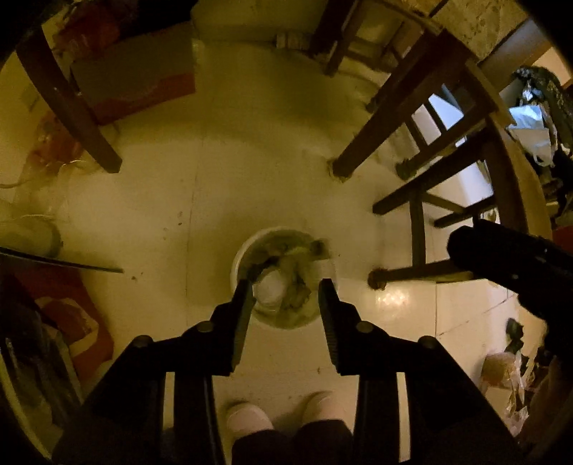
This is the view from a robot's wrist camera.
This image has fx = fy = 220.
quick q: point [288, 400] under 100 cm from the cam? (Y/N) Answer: Y
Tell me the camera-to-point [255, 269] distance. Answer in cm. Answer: 41.7
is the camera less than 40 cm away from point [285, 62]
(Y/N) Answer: N
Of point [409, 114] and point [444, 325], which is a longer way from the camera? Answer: point [444, 325]
